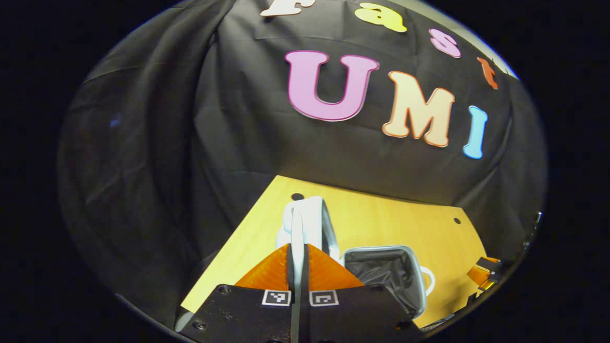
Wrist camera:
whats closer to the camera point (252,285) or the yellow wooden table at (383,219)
Point (252,285)
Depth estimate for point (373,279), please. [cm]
32.7 centimetres
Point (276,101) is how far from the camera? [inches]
23.2 inches
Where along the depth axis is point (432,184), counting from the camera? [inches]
24.3 inches
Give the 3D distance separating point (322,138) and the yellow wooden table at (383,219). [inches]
17.3 inches
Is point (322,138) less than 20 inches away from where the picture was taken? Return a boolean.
False
